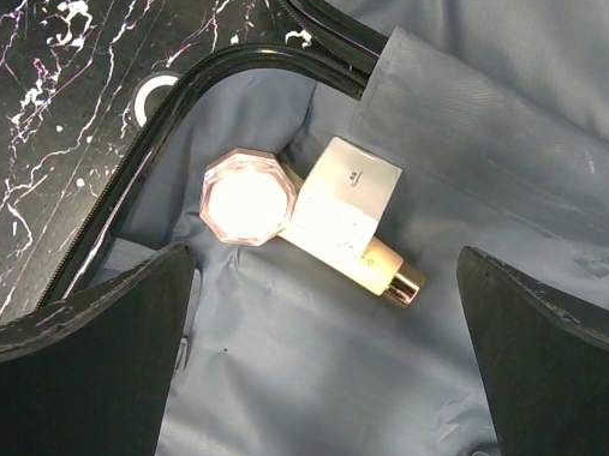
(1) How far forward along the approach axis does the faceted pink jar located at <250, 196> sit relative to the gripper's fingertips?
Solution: ~12.9 centimeters
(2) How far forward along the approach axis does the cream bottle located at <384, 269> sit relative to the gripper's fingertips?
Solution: ~10.2 centimeters
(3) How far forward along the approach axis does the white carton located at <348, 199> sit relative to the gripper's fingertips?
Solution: ~12.0 centimeters
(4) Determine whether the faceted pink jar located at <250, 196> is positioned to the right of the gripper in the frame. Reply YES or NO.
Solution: NO
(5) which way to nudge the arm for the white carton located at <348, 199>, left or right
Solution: right
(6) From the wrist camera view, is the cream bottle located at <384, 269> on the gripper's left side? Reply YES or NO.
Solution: NO
